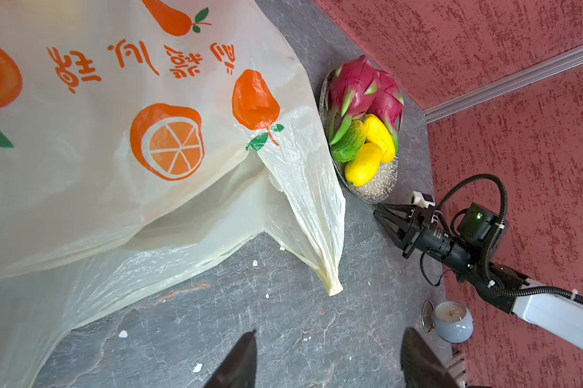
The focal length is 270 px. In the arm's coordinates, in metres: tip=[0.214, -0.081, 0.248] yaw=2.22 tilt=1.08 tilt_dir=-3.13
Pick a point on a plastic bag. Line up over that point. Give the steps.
Plastic bag: pixel (112, 116)
Spot straight below the gripper: (132, 308)
Error right in the picture ≈ -0.059 m
Error up in the picture ≈ 0.113 m
Picture right, in the arm's axes = (cos(yaw), sin(yaw)) = (cos(2.22), sin(2.22)) = (-0.605, 0.797)
Picture up, in the arm's axes = (-sin(yaw), cos(yaw)) = (-0.797, -0.605)
Move = error right * picture right + error up * picture up = -0.059 * (-0.605, 0.797) + 0.113 * (-0.797, -0.605) = (-0.054, -0.115) m
New position = tip + move = (0.214, -0.081) + (-0.054, -0.115) = (0.160, -0.196) m
Length of the move = sqrt((-0.054)^2 + (-0.115)^2) = 0.127 m
Already lined up (within 0.02 m)? 0.127 >= 0.02, so no
